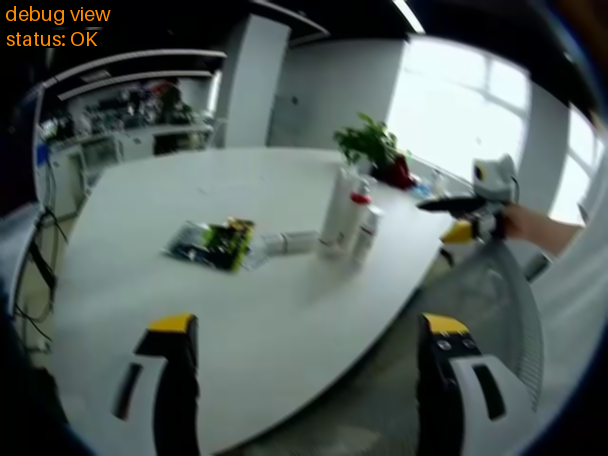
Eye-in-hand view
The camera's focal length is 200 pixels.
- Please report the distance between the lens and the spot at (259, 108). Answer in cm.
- 261.3 cm
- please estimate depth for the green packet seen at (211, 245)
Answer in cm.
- 35.9 cm
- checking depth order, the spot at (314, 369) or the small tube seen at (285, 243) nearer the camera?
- the spot at (314, 369)
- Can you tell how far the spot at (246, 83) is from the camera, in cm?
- 223.0 cm
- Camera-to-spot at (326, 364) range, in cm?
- 21.6 cm
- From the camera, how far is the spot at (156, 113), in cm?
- 251.8 cm
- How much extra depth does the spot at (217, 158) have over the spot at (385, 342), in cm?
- 61.0 cm
